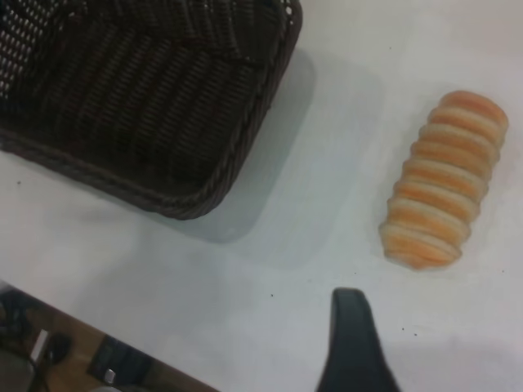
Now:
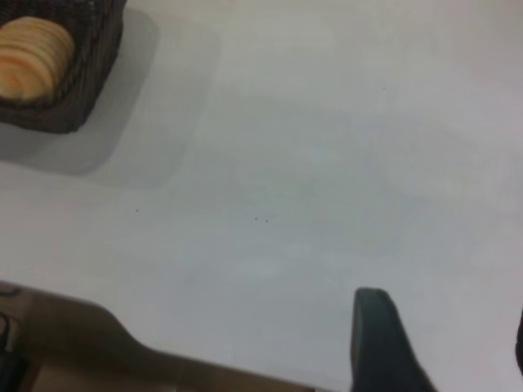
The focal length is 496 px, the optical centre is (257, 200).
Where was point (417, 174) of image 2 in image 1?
out of view
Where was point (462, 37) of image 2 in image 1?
out of view
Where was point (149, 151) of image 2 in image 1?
[293, 224]
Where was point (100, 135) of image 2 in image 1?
[245, 200]
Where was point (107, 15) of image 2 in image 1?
[260, 96]
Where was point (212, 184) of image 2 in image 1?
[359, 274]
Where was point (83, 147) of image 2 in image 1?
[228, 212]
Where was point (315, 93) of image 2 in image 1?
[499, 168]
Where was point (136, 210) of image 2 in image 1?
[275, 292]
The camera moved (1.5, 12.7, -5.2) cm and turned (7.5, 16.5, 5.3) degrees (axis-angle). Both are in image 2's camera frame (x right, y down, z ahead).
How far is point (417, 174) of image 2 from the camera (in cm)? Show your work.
Match in image 1: out of view, so can't triangulate
Depth by eye: about 47.2 cm
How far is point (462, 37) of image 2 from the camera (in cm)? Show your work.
Match in image 1: out of view, so can't triangulate
Depth by eye: about 54.4 cm
